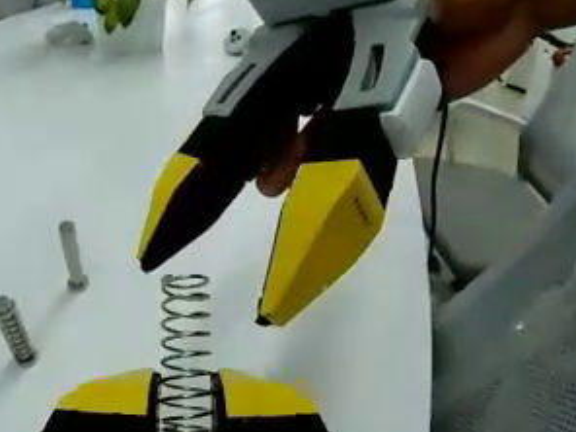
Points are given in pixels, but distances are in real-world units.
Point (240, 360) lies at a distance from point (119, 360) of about 78 millimetres.
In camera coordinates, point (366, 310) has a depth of 311 millimetres.
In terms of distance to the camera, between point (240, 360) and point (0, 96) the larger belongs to point (0, 96).
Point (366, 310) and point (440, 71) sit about 189 millimetres from each other.
